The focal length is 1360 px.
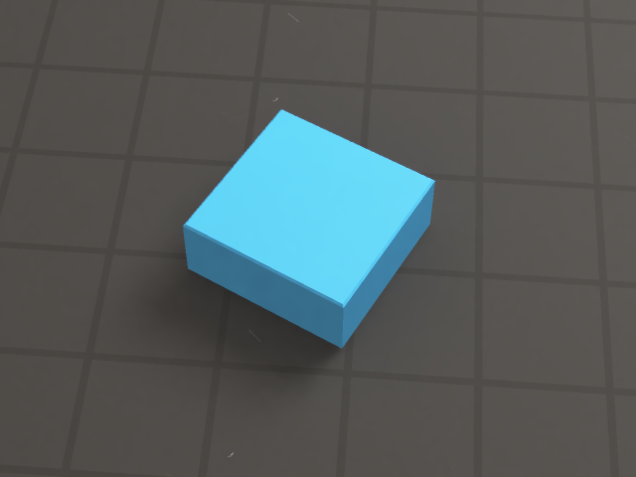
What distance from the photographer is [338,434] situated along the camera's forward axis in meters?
0.454

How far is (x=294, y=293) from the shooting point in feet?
1.520

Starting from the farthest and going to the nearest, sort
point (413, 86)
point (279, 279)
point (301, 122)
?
point (413, 86) > point (301, 122) > point (279, 279)

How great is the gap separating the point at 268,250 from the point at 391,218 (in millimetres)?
44

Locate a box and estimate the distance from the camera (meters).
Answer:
[309, 227], 0.471 meters

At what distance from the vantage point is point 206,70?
55.2 centimetres

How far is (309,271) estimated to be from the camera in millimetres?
460

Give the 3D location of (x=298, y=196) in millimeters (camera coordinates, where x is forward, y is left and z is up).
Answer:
(479, 7, 15)

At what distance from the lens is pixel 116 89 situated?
1.789ft

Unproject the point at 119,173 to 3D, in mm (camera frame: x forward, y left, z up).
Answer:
(520, 75, 25)

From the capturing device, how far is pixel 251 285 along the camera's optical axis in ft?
1.560

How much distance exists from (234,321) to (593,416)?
12.8cm

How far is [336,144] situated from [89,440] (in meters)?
0.137

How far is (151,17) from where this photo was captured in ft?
1.870

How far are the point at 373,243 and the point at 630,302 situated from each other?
0.317 ft

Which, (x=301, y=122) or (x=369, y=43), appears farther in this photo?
(x=369, y=43)

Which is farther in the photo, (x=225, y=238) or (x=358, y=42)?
(x=358, y=42)

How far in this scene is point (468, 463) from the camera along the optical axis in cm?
44.8
